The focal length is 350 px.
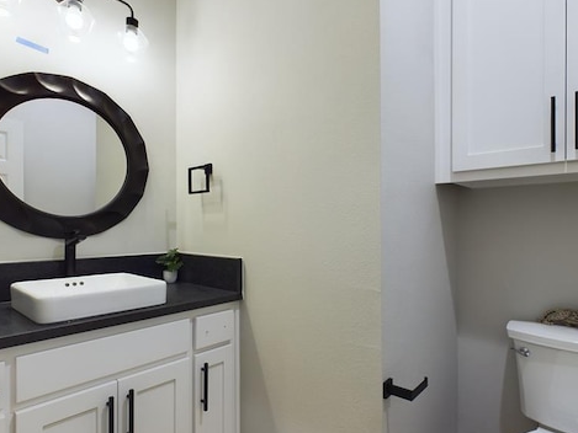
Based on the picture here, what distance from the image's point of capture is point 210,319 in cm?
144

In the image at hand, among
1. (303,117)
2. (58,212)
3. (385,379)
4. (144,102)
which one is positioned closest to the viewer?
(385,379)

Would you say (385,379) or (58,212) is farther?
(58,212)

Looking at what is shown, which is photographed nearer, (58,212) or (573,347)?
(573,347)

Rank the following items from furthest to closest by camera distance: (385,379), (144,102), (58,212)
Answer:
(144,102)
(58,212)
(385,379)

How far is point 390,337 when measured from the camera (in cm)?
112

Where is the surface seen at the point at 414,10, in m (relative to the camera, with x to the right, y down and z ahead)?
(0.46, -0.75, 1.34)

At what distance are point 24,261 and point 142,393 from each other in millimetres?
759

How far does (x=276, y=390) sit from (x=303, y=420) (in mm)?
161

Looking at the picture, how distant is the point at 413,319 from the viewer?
1.27 m

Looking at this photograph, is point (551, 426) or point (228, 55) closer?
point (551, 426)

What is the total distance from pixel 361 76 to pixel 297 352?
1.00 meters

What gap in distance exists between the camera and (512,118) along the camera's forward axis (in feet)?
4.31

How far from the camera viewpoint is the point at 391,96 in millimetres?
1173

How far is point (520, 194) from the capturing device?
1540 mm

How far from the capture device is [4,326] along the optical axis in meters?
1.05

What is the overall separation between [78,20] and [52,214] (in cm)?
83

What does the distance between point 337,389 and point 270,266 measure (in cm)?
53

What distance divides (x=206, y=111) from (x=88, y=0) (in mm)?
706

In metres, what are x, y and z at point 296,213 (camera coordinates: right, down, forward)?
(0.03, -0.01, 1.34)

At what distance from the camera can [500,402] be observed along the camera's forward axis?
155cm

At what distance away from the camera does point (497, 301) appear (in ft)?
5.20

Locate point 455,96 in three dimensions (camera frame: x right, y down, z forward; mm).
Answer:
(680, -483, 1455)
